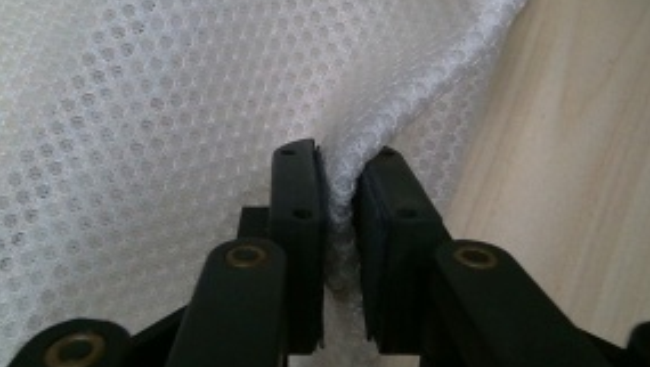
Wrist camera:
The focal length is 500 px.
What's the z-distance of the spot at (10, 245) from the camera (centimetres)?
10.2 cm.
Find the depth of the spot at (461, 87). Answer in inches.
4.6 in.
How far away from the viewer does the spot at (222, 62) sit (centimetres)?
11.9 cm.
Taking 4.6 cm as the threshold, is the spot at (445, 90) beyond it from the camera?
Yes.
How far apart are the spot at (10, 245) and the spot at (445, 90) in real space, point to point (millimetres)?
98 mm.
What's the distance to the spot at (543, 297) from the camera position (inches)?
2.5 in.
